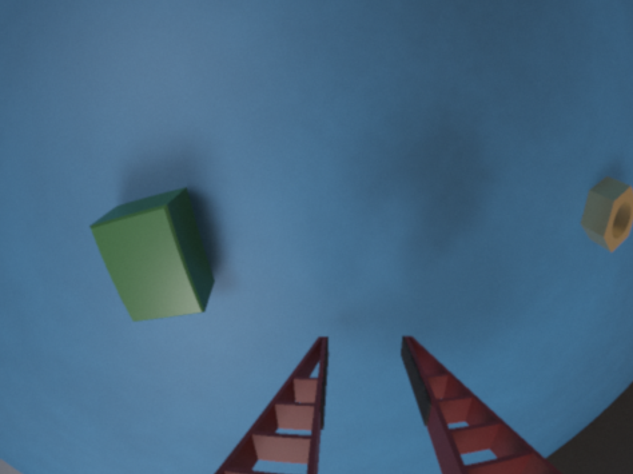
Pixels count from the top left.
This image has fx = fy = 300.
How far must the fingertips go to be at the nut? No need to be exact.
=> around 16 centimeters
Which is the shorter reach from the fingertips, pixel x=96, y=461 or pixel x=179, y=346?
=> pixel x=179, y=346
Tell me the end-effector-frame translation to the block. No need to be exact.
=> left: 7 centimeters, up: 4 centimeters, back: 2 centimeters
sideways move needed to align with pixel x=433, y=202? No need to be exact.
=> right: 3 centimeters
